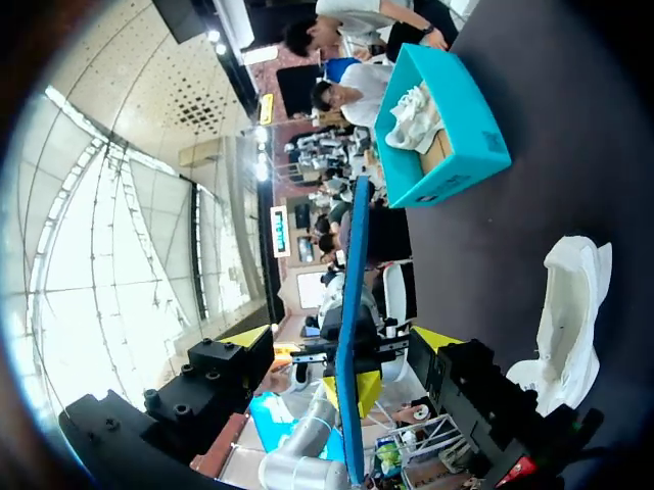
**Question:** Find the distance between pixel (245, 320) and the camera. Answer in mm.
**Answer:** 6305 mm

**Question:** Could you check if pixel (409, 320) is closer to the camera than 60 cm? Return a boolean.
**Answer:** False

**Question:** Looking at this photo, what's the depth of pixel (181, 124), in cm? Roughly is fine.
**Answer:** 390 cm

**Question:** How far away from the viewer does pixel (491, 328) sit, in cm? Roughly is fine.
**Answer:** 38 cm

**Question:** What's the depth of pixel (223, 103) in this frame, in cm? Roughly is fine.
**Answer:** 425 cm

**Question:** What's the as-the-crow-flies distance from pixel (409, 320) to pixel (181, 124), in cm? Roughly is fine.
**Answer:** 679 cm

